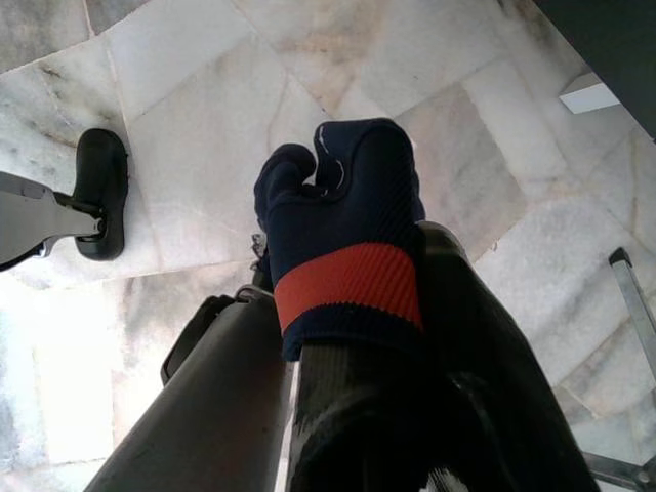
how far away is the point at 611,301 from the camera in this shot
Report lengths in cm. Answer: Somewhere near 70.1 cm.
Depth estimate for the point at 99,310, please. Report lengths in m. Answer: Around 0.660 m.
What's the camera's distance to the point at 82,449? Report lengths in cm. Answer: Roughly 71.6 cm from the viewpoint.
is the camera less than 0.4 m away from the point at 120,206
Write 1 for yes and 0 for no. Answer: 0
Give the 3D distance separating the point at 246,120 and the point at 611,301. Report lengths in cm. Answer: About 66.8 cm, straight-line.
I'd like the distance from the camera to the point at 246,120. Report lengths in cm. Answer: Its depth is about 61.2 cm.
